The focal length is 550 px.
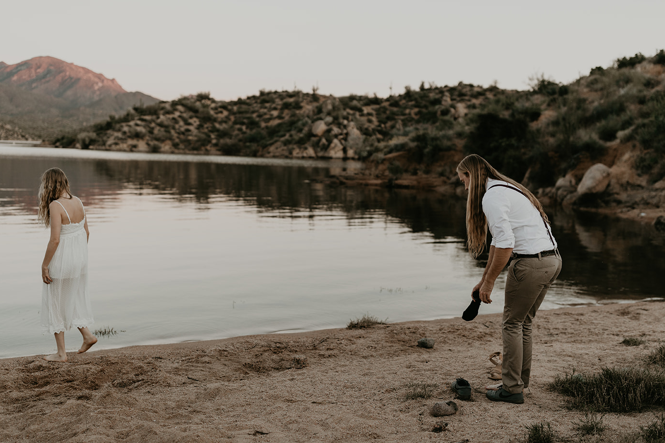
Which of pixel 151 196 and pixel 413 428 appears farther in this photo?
pixel 151 196

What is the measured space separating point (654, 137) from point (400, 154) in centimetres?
2076

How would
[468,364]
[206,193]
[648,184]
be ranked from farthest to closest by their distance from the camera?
[206,193] → [648,184] → [468,364]

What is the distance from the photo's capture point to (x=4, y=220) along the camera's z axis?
57.0 ft

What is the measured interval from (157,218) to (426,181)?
22.6 meters

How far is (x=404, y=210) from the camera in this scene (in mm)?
24529

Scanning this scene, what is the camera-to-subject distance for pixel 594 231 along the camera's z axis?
59.8 ft

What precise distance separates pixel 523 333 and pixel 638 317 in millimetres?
4475

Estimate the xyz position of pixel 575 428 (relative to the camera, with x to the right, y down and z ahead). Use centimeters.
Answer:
(178, 152, 402)

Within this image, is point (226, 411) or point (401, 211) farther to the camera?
point (401, 211)

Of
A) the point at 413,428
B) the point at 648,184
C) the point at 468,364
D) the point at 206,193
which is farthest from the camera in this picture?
the point at 206,193

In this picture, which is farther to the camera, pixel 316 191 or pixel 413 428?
pixel 316 191

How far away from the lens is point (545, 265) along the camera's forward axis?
14.6 feet

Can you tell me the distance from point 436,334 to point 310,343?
174 centimetres

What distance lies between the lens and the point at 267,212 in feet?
72.4

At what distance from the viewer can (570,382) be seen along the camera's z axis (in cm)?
492

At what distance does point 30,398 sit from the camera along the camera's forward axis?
5048mm

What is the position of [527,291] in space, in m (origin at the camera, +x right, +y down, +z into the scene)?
(1.59, 0.57, 4.48)

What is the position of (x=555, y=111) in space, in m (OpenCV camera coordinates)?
(14.17, -6.99, 34.84)

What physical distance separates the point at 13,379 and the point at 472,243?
464cm

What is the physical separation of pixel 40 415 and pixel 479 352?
4554 millimetres

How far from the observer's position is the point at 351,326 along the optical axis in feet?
26.0

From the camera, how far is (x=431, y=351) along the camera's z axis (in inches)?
266
